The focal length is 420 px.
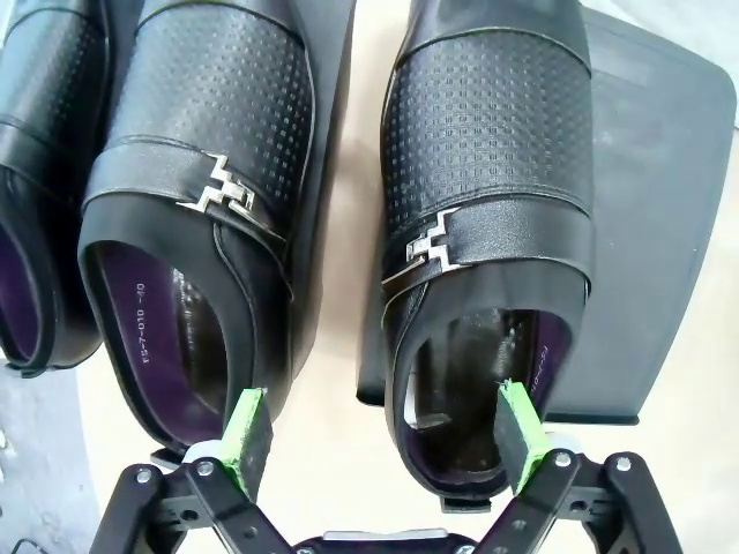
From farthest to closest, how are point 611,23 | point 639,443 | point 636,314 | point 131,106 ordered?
point 639,443, point 636,314, point 611,23, point 131,106

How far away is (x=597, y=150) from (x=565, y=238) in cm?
10.2

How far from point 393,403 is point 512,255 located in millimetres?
76

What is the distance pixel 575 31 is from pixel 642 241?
128 millimetres

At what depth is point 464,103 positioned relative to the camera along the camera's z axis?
0.490ft

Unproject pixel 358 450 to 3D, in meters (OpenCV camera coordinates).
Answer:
(-0.009, 0.141, 0.328)

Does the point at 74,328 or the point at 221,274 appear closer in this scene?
the point at 221,274

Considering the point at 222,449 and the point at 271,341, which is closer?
the point at 222,449

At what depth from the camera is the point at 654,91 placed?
176mm

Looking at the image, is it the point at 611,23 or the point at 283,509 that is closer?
the point at 611,23

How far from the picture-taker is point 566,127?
0.467ft

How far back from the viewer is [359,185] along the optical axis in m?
0.30

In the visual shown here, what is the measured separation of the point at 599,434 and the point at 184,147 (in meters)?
0.38

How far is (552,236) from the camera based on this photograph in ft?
0.43

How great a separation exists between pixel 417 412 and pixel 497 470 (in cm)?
5.3

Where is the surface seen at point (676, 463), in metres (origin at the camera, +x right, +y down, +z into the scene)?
(0.318, 0.189, 0.319)

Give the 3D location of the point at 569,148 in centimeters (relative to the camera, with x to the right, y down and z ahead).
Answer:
(7.6, -5.1, 14.1)

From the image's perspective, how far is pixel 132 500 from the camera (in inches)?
3.04

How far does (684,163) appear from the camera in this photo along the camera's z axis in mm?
188

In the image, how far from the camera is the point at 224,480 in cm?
8.8

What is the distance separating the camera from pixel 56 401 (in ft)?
4.33

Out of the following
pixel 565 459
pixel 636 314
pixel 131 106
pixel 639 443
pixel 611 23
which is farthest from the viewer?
pixel 639 443

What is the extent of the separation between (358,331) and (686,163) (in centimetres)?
25.6
